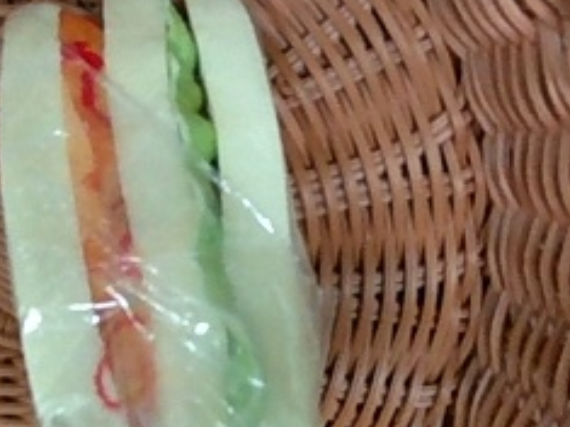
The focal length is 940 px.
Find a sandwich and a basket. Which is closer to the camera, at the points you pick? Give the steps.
Sandwich: at (158, 316), depth ≈ 15.2 cm
Basket: at (510, 25), depth ≈ 17.9 cm
Comparison: 15.2 < 17.9
Closer to the camera: sandwich
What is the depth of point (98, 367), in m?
0.148
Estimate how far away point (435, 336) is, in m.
0.217
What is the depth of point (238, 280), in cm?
15.8
